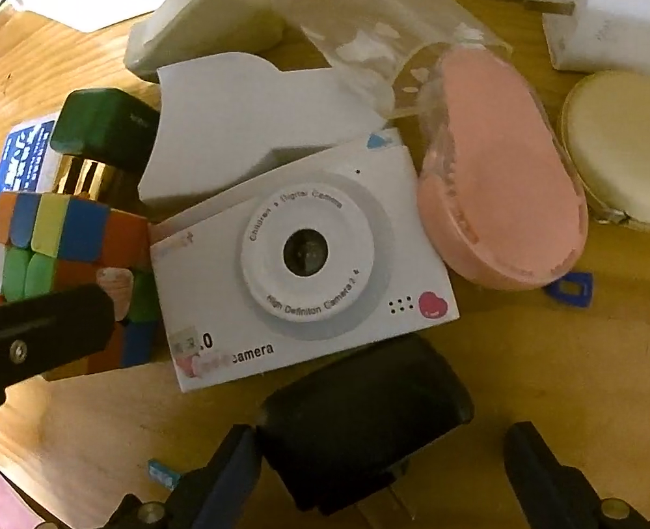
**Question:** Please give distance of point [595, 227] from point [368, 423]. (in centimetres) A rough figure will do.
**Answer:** 9 centimetres

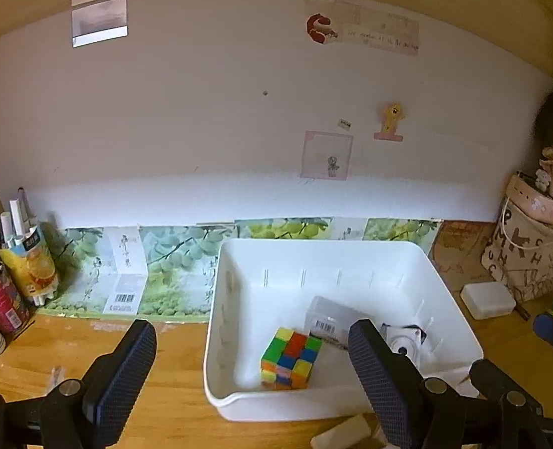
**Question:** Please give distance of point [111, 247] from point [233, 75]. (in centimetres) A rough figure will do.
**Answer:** 33 centimetres

